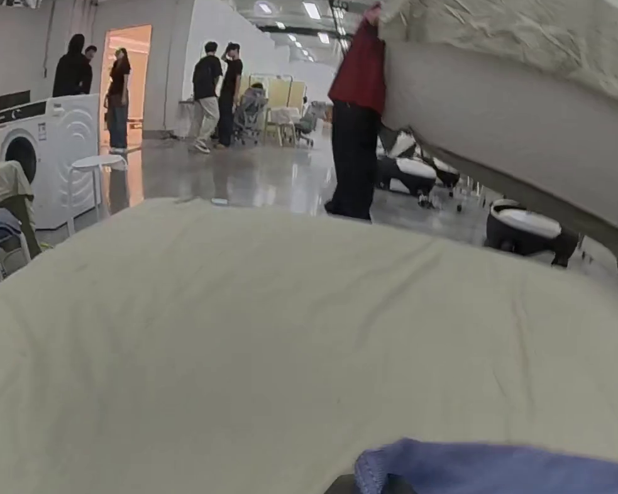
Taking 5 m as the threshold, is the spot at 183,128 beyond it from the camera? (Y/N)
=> Y.
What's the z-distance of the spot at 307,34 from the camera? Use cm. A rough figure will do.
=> 728 cm.
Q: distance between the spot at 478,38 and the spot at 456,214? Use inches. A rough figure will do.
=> 95 in.
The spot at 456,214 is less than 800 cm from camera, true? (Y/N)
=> Y.
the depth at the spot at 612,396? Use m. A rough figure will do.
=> 0.38 m.
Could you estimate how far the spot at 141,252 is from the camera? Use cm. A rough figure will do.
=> 69 cm.
